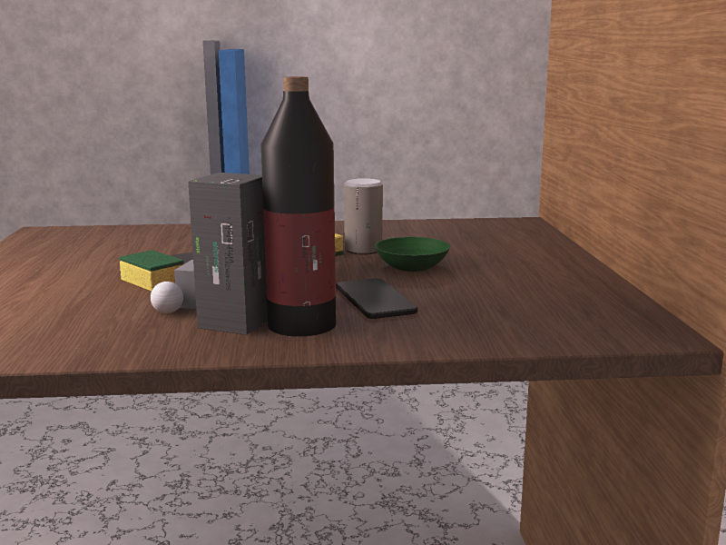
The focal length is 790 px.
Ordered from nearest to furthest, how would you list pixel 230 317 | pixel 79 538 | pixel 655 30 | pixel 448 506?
pixel 230 317 → pixel 655 30 → pixel 79 538 → pixel 448 506

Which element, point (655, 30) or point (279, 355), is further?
point (655, 30)

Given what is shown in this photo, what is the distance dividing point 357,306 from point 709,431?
1.542ft

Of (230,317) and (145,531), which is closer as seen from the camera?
(230,317)

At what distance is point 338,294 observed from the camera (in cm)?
114.3

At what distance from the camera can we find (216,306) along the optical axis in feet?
3.251

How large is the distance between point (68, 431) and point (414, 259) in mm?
1567

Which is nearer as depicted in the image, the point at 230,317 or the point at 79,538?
the point at 230,317

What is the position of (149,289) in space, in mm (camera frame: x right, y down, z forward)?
(-313, 25, 1160)

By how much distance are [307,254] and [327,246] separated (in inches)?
1.15

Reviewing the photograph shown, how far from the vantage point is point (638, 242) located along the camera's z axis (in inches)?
45.75

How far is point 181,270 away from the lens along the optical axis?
1.074 metres

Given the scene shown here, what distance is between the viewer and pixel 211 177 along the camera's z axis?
0.981 metres

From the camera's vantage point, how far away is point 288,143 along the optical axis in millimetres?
918

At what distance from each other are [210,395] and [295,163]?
180.4 centimetres

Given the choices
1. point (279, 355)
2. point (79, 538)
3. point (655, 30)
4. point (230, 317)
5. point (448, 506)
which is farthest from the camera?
point (448, 506)

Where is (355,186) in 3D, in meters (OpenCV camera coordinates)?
(-0.013, -0.144, 1.324)

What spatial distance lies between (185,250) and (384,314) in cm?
49.5

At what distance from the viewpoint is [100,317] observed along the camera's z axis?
1.052 meters

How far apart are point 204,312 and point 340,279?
27.7 centimetres

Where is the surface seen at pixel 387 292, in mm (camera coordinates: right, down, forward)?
(34, 28, 1128)

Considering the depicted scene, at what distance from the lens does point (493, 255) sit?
134.9cm

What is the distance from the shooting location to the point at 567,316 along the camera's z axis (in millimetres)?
1050
